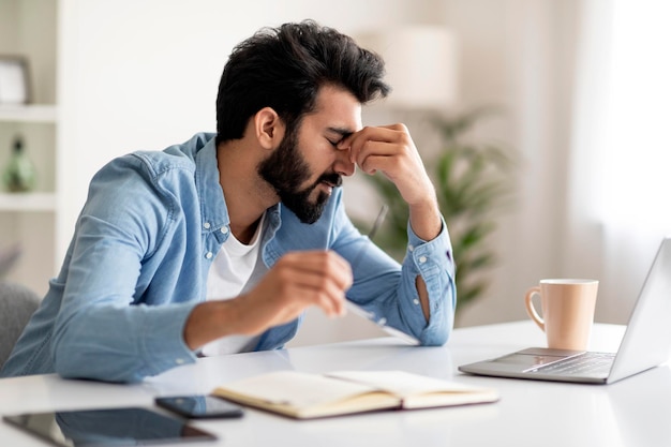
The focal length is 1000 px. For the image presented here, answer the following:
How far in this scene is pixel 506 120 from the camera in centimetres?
397

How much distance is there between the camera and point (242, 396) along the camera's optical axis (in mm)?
1143

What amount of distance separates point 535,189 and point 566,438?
2912mm

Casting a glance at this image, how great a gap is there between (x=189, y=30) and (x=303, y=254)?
267 centimetres

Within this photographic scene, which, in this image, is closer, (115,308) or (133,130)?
(115,308)

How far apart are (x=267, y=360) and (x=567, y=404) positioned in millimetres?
484

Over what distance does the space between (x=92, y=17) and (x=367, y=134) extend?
1.94 m

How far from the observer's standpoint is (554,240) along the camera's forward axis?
3871mm

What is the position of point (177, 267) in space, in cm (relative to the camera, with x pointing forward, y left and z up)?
(163, 26, -7)

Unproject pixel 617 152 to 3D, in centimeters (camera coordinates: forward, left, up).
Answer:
(350, -99, 25)

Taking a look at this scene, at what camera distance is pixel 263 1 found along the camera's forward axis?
148 inches

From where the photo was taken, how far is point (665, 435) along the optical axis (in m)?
1.08

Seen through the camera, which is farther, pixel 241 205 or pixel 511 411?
pixel 241 205

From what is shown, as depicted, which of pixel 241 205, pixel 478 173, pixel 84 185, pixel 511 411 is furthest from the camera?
pixel 478 173

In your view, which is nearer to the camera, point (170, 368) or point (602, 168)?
point (170, 368)

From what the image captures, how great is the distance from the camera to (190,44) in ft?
11.8

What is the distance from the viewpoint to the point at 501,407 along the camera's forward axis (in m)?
1.19

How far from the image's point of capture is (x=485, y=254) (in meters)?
3.97

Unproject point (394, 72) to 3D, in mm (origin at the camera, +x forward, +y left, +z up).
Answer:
(3686, -219, 556)

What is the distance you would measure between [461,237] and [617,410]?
2500mm

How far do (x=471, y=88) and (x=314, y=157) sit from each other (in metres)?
2.42

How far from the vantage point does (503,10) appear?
396 cm

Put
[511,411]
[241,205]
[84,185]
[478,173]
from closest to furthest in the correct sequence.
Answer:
[511,411] → [241,205] → [84,185] → [478,173]
